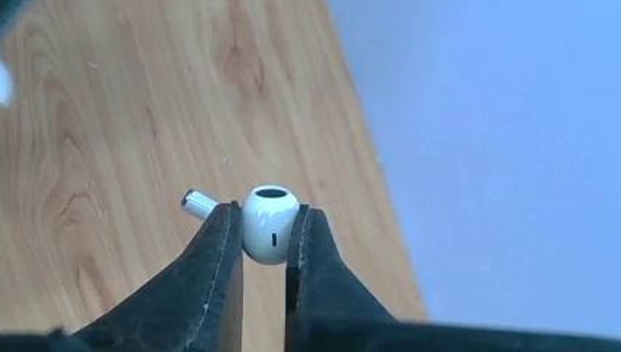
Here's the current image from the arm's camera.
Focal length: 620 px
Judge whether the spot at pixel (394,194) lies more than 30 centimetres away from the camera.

yes

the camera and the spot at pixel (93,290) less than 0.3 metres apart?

no

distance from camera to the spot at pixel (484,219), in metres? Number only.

0.591

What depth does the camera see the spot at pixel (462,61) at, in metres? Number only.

0.572

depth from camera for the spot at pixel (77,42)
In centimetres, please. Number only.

41.8

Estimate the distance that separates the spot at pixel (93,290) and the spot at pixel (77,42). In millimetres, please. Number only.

168

